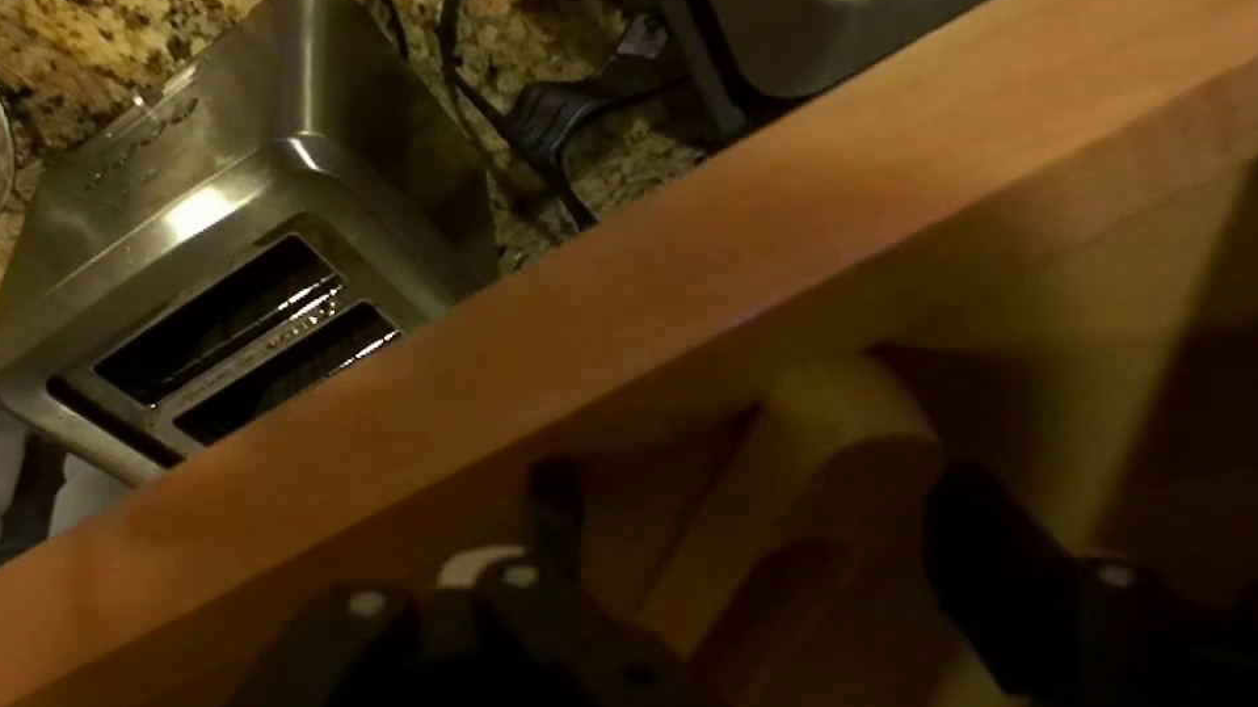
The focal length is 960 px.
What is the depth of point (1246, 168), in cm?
14.2
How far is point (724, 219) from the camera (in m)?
0.160
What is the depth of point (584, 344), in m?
0.160
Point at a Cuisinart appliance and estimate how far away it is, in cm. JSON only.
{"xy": [257, 230], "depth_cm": 47.6}
